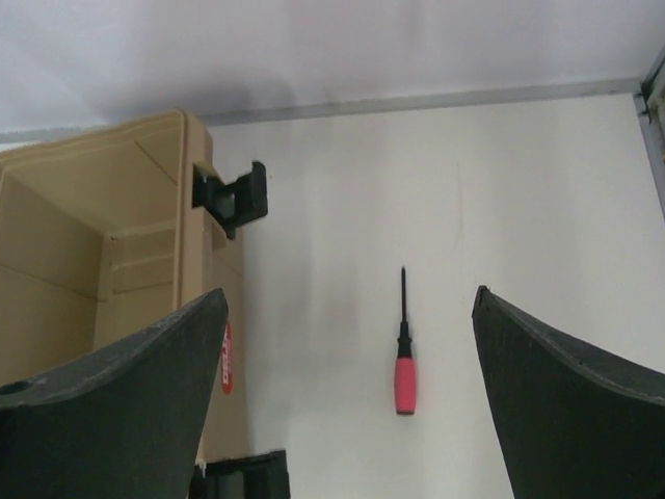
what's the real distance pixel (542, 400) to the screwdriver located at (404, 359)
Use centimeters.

37.7 cm

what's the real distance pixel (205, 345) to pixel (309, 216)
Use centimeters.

44.8 cm

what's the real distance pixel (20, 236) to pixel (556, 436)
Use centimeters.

54.5 cm

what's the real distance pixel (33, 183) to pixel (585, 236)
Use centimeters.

61.4 cm

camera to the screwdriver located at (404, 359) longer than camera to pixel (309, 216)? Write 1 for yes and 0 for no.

0

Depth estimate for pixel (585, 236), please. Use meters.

0.487 m

